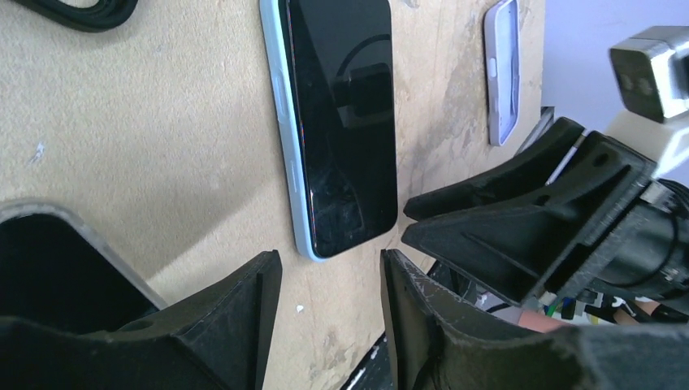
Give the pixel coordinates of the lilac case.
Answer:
(504,69)

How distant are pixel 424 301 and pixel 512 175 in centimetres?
16.8

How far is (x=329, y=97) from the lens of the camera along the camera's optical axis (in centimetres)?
18.7

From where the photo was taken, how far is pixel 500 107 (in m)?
0.380

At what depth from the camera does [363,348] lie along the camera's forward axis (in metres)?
0.286

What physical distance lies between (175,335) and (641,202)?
0.207m

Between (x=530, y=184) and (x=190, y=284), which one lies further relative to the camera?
(x=530, y=184)

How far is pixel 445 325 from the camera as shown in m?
0.069

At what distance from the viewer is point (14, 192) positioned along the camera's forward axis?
10.9cm

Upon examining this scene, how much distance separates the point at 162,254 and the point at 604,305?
1.476 metres

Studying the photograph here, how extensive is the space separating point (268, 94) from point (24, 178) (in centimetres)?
10.0

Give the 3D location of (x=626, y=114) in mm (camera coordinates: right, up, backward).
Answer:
(161, 49, -200)

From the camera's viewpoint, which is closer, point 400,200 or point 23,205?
point 23,205

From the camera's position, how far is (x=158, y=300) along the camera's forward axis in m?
0.144

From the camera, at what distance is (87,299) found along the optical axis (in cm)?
12.1

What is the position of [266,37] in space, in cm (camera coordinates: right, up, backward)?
(-4.0, 7.6, -16.5)

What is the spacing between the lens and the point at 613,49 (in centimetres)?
19.4

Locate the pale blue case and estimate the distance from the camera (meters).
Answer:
(282, 122), 0.176 meters
